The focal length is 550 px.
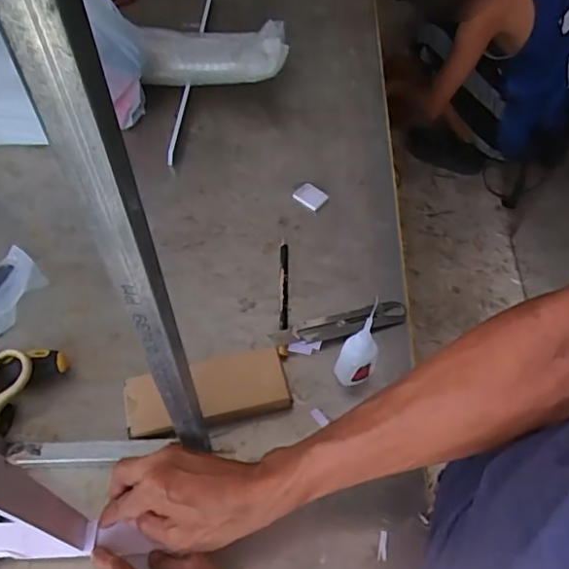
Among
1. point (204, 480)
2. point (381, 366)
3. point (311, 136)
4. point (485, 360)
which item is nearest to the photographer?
point (485, 360)

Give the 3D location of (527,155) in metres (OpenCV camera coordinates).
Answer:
(0.731, -0.389, 1.648)

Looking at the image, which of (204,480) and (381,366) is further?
(381,366)

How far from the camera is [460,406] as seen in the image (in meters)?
0.368

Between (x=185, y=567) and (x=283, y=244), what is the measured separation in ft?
1.213

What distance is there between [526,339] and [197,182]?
0.478m

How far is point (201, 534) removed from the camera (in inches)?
15.85

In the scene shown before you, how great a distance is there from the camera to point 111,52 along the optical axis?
65.3cm

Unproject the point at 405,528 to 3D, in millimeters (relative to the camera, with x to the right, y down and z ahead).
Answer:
(108, 219, 491)

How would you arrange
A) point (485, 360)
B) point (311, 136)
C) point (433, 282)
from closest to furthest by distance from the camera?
point (485, 360) → point (311, 136) → point (433, 282)

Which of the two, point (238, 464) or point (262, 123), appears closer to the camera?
point (238, 464)

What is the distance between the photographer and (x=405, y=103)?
64.75 inches

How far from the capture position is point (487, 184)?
1723mm

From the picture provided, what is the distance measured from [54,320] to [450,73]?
1245mm

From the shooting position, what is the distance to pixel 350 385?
1.861 feet

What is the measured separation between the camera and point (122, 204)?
21.3 centimetres

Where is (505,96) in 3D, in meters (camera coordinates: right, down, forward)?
(0.605, -0.514, 1.502)

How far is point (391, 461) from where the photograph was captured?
391mm

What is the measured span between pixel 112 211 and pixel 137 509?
0.293m

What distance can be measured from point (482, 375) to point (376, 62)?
0.618m

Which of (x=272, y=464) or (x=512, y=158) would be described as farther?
(x=512, y=158)

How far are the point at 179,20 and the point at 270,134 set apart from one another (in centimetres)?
30.3

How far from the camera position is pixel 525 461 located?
0.334 metres
